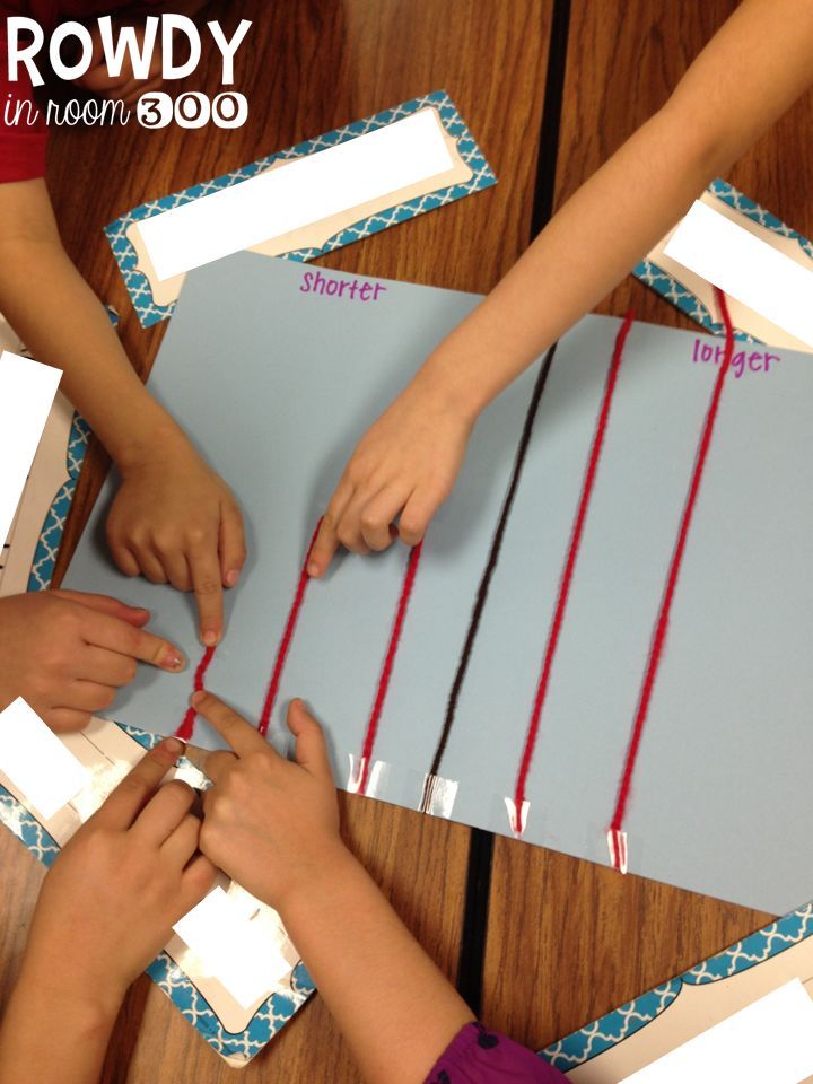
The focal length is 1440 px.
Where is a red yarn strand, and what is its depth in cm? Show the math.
Location: (666, 599)
Opposite edges: (612, 860), (720, 291)
Apparent size = sqrt((720 - 612)**2 + (860 - 291)**2) = 579 px
Real size ~ 34.0 cm
Depth = focal length * real size / apparent size = 1440 * 34.0 / 579 = 84.6 cm
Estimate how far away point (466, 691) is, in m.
0.850
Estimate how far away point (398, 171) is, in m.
0.985
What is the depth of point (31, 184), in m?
0.937
